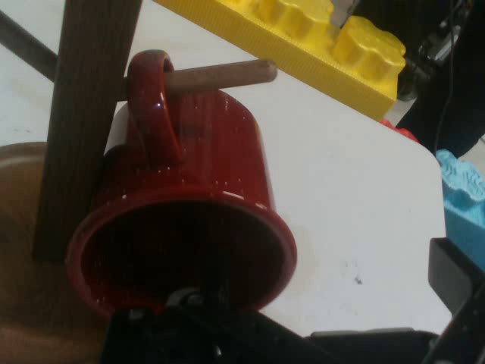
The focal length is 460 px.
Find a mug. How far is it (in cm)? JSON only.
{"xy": [183, 216], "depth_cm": 25.3}
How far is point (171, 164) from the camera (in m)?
0.18
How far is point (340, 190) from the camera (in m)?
0.42
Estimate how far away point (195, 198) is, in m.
0.18
